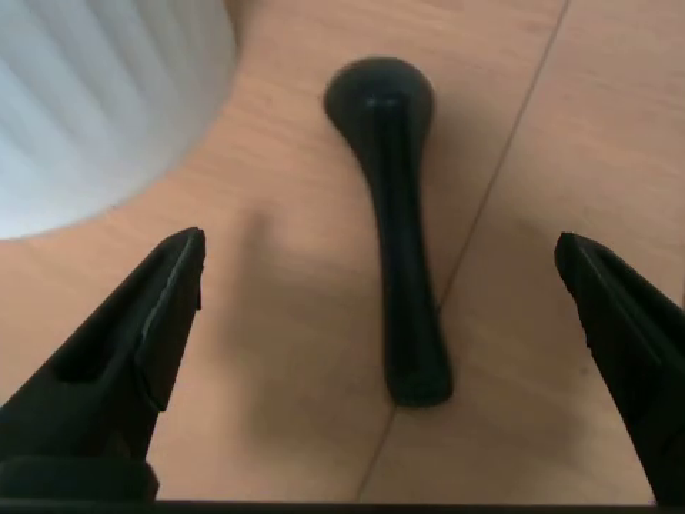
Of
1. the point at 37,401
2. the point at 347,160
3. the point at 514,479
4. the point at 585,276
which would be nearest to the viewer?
the point at 37,401

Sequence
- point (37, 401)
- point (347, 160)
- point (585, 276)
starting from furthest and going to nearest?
1. point (347, 160)
2. point (585, 276)
3. point (37, 401)

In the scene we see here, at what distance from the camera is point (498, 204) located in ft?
0.654

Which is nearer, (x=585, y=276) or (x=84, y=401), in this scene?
(x=84, y=401)

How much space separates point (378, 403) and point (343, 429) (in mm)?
15

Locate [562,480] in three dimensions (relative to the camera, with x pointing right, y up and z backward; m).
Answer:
(0.073, -0.074, -0.153)

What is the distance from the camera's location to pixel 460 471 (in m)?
0.155

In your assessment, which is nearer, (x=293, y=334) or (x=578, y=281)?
(x=578, y=281)

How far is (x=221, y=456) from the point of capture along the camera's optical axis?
6.20 inches

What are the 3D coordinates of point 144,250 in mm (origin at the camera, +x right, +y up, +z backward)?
(-80, 3, -190)

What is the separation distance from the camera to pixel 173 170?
0.676 ft

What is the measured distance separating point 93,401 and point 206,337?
105mm

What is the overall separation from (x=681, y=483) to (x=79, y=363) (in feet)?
0.341

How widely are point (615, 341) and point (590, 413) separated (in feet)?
0.266

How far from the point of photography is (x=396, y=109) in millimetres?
194

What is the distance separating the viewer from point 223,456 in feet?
0.517

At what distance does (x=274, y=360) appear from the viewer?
170 millimetres

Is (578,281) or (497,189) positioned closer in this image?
(578,281)

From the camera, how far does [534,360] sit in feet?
0.561

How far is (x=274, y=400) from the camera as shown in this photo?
0.164 m

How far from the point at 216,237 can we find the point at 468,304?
10.5 cm

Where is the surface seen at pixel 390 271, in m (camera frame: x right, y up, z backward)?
(0.018, -0.006, -0.176)
